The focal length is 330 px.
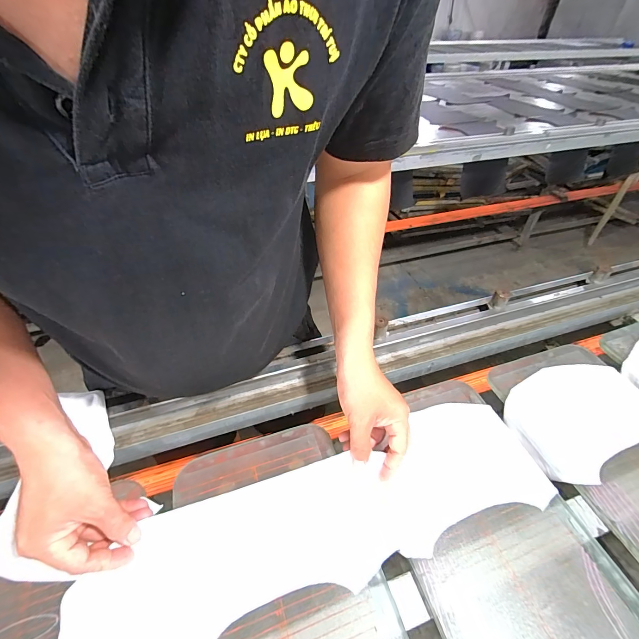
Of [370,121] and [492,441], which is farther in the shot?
[492,441]

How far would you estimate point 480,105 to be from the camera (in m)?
2.02

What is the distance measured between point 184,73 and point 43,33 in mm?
54

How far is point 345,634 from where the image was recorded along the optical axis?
30.1cm

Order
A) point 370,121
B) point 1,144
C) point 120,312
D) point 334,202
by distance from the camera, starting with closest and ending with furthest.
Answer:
point 1,144 < point 120,312 < point 370,121 < point 334,202

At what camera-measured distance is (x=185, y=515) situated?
0.37 m

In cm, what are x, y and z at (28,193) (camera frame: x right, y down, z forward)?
(-14.9, -6.5, 17.1)

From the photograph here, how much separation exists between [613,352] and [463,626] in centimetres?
48.2

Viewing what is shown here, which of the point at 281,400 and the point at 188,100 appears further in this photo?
the point at 281,400

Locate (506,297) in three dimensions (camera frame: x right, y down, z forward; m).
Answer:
(0.316, -0.036, 0.562)

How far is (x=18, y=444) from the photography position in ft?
0.96

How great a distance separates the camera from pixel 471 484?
0.40 meters

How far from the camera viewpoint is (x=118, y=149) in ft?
0.55

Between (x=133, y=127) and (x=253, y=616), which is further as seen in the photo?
(x=253, y=616)

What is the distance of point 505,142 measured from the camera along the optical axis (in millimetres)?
1381

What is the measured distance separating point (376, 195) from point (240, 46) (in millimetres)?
231

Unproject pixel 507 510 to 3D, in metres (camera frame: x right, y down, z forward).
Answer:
(0.213, 0.216, 0.376)

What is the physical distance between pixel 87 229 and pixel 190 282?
70mm

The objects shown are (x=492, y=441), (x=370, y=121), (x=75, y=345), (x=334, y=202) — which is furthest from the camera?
(x=492, y=441)

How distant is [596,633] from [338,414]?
522mm

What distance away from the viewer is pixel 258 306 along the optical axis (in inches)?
12.50

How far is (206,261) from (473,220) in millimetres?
2397

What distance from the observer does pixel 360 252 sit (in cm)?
37.8
